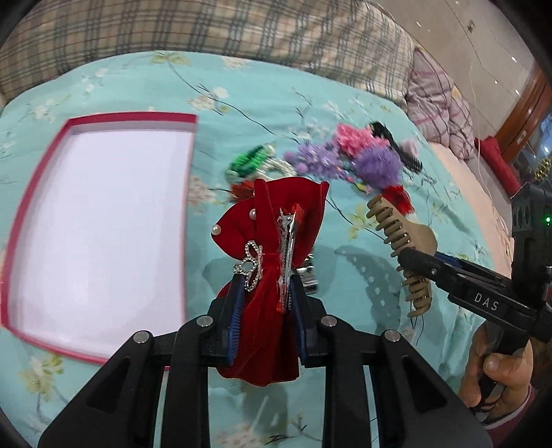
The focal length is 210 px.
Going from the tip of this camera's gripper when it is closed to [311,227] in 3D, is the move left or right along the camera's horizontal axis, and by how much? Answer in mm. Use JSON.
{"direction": "right", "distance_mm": 27}

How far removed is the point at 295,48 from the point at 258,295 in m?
0.549

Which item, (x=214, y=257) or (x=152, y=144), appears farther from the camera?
(x=152, y=144)

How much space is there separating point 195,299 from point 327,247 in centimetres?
14.7

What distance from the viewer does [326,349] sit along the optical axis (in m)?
0.066

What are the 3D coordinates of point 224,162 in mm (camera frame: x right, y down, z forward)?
(-54, -82, 267)

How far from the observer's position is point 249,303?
10.3 centimetres

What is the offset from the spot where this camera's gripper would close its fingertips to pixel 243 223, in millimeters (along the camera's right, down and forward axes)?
(-13, -36, 2)

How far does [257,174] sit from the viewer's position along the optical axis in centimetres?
25.3

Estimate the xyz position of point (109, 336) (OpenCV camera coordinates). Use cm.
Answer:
(-13.4, 9.5, 12.7)

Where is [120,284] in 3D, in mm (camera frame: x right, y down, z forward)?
(-129, 52, 152)

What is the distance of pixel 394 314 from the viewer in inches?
7.32

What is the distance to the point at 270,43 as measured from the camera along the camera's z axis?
353mm

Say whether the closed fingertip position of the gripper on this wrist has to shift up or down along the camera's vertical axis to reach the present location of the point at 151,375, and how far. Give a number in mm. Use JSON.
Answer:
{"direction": "down", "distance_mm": 17}

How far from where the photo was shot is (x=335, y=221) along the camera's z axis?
249 mm

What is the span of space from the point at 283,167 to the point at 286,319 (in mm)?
213

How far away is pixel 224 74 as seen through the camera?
32.0cm

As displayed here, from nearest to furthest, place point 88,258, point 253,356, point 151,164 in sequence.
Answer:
point 253,356
point 88,258
point 151,164

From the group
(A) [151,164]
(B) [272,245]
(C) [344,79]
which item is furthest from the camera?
(C) [344,79]

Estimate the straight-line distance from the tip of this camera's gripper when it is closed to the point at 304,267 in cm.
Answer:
8.4

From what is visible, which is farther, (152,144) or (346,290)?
(152,144)

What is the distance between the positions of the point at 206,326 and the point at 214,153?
0.242 metres

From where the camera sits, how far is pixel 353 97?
43.2 centimetres

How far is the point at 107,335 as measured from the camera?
12.6cm

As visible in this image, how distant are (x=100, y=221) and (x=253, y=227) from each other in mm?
166

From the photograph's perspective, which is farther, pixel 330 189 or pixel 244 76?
pixel 244 76

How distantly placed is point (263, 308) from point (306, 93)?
417mm
